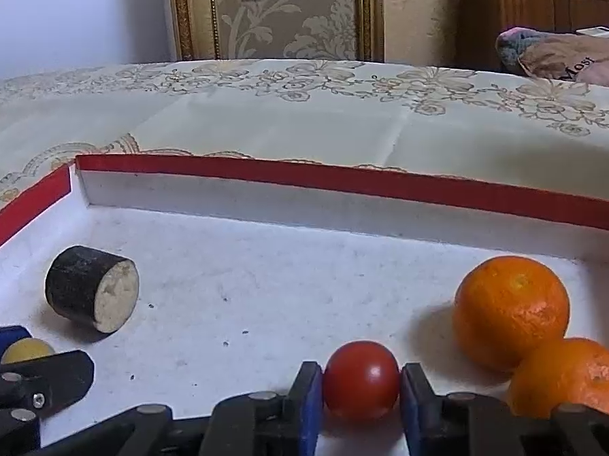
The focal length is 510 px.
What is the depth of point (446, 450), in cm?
9.5
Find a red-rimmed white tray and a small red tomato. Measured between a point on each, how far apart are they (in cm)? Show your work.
Red-rimmed white tray: at (267, 265), depth ≈ 23.6 cm
Small red tomato: at (361, 370), depth ≈ 13.8 cm
Gap across the image ≈ 5.1 cm
Depth gap = 23.6 - 13.8 = 9.8 cm
Total distance = √(gap across the image² + depth gap²) = √(5.1² + 9.8²) = 11.0 cm
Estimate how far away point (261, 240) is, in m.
0.25
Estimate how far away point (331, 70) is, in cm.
50.0
